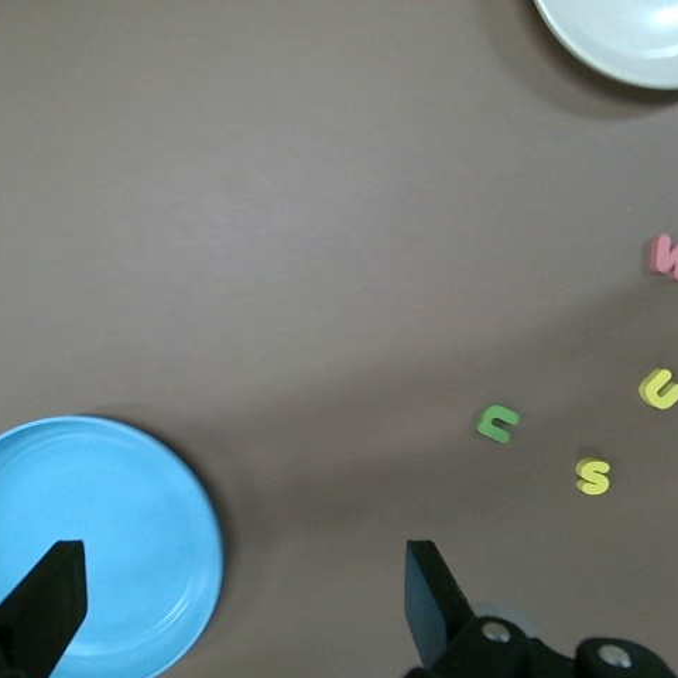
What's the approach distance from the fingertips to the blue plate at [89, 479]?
Close to 21.6 centimetres.

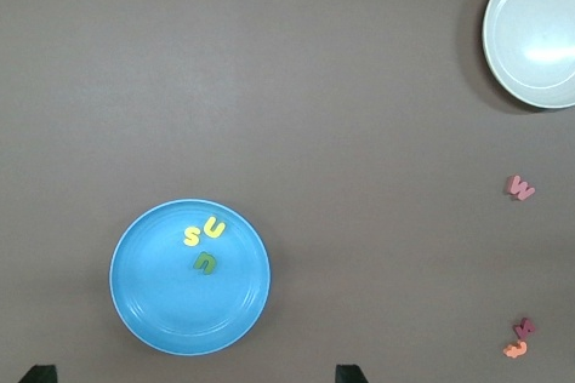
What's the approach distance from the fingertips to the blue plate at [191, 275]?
Close to 43.0 centimetres.

